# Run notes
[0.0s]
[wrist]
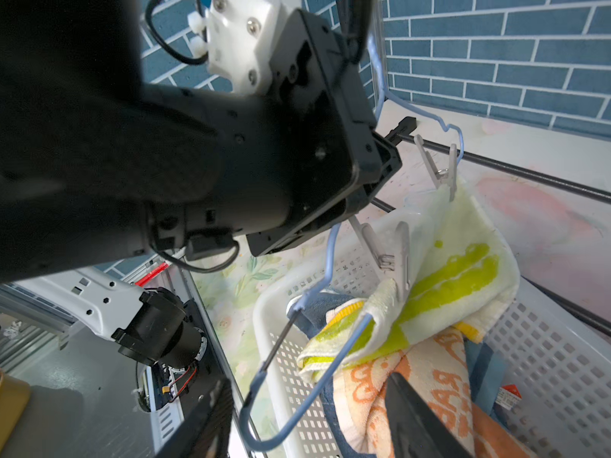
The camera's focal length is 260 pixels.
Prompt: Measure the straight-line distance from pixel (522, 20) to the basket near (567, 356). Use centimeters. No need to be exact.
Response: 55 cm

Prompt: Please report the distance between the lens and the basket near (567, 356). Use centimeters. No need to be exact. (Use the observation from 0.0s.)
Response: 22 cm

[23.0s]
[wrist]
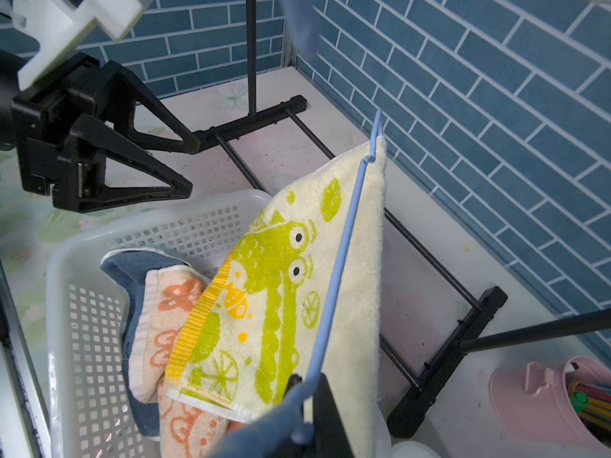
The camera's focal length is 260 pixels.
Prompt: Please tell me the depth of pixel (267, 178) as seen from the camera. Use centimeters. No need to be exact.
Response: 53 cm

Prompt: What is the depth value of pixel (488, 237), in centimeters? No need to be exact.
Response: 56 cm

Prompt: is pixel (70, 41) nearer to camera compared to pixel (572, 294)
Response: Yes

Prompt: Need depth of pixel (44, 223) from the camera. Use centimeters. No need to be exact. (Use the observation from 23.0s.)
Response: 40 cm

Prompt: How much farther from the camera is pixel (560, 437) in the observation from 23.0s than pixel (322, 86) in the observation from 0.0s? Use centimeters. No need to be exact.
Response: 21 cm

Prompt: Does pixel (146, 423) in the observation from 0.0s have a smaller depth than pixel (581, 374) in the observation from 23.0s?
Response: No

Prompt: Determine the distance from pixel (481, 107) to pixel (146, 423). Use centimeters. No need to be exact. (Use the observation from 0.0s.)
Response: 89 cm

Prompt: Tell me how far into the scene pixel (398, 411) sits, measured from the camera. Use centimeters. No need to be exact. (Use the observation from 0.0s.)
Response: 8 cm

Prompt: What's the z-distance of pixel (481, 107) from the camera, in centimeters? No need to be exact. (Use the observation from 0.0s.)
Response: 62 cm

